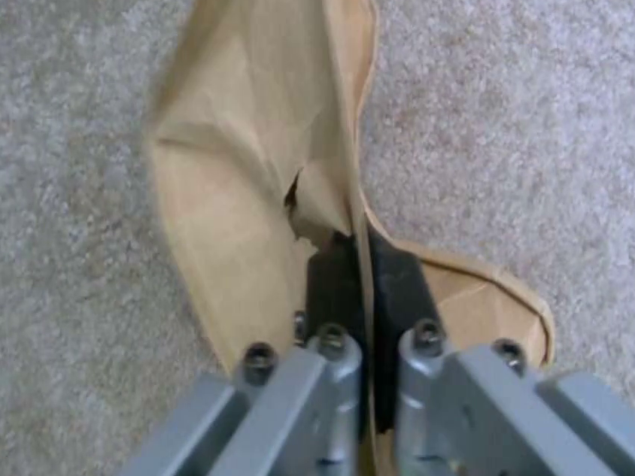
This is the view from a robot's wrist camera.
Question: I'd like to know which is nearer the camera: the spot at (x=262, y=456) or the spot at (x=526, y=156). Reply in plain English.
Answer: When the spot at (x=262, y=456) and the spot at (x=526, y=156) are compared by distance to the camera, the closer is the spot at (x=262, y=456).

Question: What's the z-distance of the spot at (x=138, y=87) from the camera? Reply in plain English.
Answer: The picture puts the spot at (x=138, y=87) at a depth of 158 mm.

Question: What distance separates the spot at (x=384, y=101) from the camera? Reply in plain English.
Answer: Looking through the camera, the spot at (x=384, y=101) is about 175 mm away.

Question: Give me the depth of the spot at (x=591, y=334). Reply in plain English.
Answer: The spot at (x=591, y=334) is at a depth of 158 mm.

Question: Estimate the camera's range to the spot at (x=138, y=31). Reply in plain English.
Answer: The spot at (x=138, y=31) is at a depth of 164 mm.

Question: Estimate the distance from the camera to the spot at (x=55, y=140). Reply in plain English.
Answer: From the viewpoint of this photo, the spot at (x=55, y=140) is 150 mm away.

